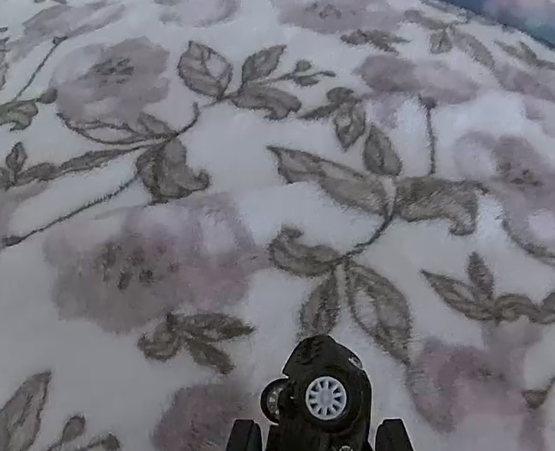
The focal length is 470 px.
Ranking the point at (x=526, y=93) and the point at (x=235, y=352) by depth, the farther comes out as the point at (x=526, y=93).
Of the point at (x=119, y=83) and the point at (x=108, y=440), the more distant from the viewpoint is the point at (x=119, y=83).
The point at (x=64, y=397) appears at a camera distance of 0.133m.
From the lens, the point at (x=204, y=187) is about 0.181m away.
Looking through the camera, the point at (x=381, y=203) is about 0.180m away.
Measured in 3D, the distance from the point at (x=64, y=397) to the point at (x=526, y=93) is 0.269m.
